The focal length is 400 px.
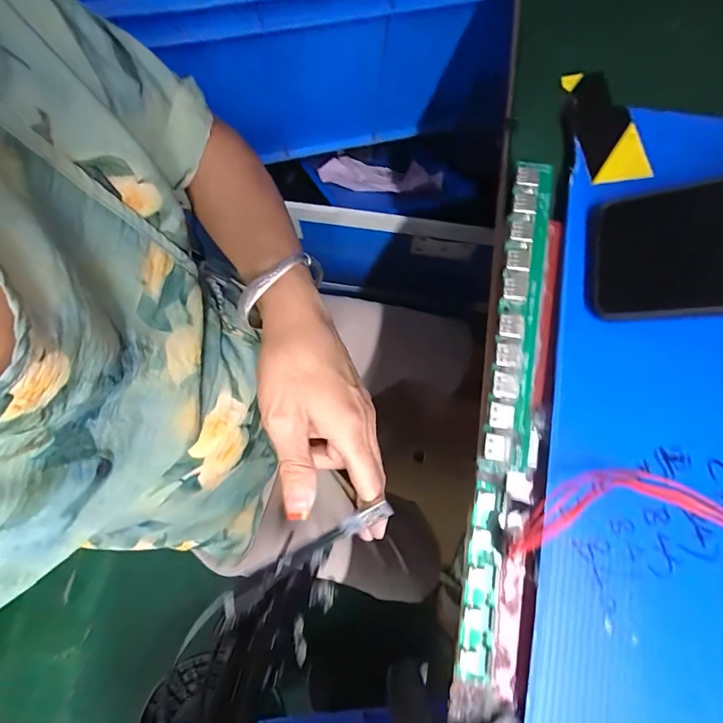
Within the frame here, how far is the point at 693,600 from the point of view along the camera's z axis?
206mm

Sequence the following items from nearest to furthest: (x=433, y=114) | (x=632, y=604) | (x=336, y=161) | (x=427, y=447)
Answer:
(x=632, y=604), (x=433, y=114), (x=336, y=161), (x=427, y=447)

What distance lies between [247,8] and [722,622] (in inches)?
21.04

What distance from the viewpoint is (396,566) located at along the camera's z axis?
53.1cm

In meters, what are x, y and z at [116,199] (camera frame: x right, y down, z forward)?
(-0.137, -0.091, 0.225)

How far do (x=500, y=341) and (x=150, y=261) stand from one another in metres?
0.227

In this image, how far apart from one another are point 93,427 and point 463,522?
0.776 meters

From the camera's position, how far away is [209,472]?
1.258 feet

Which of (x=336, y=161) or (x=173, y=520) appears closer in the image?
(x=173, y=520)

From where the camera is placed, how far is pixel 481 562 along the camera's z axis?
21.9 cm

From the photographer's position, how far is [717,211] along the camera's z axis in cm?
23.6

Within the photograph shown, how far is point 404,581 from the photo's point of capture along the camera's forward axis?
54.4cm

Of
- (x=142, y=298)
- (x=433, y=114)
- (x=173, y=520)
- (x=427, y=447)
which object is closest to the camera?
(x=142, y=298)

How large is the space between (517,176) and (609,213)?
61 millimetres

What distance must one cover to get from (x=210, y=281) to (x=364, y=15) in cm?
29.5

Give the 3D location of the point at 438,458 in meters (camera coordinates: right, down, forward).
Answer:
(0.175, 0.219, 0.906)

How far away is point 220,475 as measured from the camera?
15.49 inches

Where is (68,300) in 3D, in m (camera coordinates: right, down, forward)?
(-0.139, -0.029, 0.190)

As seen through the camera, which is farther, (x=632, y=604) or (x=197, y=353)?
(x=197, y=353)

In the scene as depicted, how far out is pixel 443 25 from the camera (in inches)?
16.10

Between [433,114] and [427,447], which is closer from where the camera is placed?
[433,114]

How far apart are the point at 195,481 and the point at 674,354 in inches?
15.53

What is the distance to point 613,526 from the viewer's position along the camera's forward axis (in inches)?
8.35
